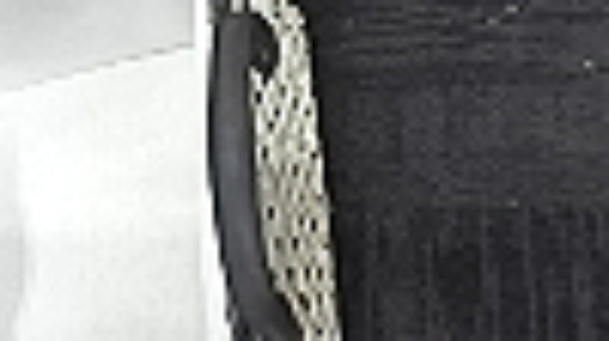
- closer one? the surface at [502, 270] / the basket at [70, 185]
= surface at [502, 270]
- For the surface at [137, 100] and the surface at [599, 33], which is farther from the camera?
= surface at [137, 100]
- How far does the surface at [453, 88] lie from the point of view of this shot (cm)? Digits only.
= 36.2
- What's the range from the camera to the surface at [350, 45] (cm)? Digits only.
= 38.3
